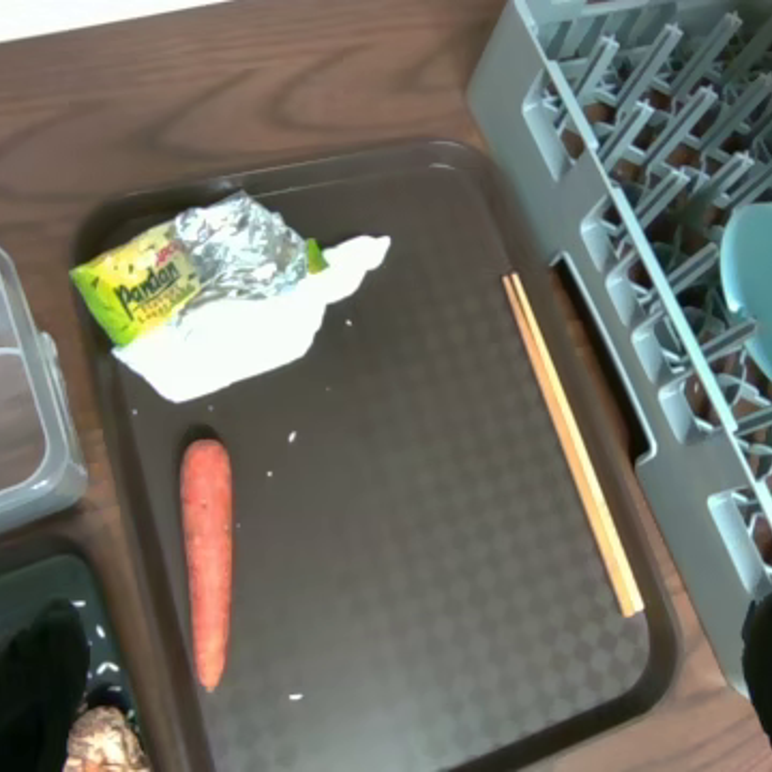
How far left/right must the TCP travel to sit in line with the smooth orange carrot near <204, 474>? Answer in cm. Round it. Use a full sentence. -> Compared with the fingertips, the smooth orange carrot near <204, 474> sits off to the side by 12 cm to the left.
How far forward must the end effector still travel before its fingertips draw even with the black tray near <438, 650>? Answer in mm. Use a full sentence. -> The along-axis distance from the fingertips to the black tray near <438, 650> works out to 231 mm.
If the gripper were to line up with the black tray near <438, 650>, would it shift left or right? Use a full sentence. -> In the photo, the black tray near <438, 650> is found to the right of the gripper.
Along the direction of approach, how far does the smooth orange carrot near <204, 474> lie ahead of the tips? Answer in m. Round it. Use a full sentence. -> Looking down the gripper's axis, the fingertips are behind the smooth orange carrot near <204, 474> by 0.26 m.
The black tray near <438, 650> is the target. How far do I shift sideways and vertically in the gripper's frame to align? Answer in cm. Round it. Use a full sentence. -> To center the black tray near <438, 650> on the tool axis, the gripper moves 1 cm to the right and 25 cm down.
